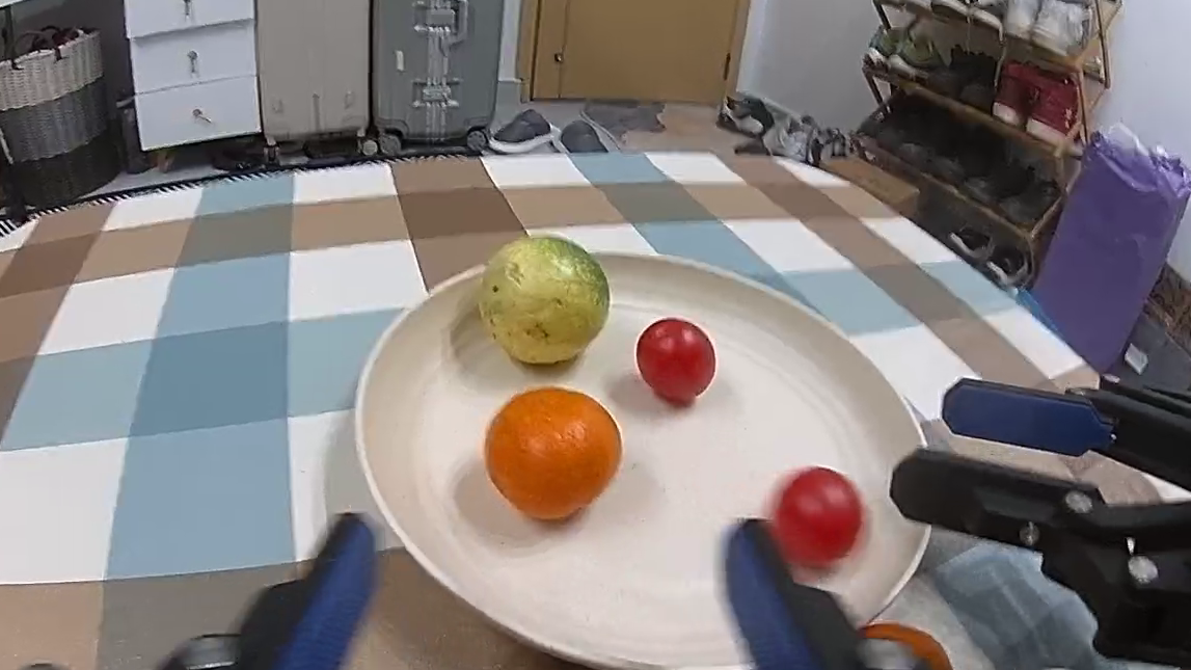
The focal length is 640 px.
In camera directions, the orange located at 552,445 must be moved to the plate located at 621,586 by 2 cm to the right, 4 cm down and 0 cm forward.
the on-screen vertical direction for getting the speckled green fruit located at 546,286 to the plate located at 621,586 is down
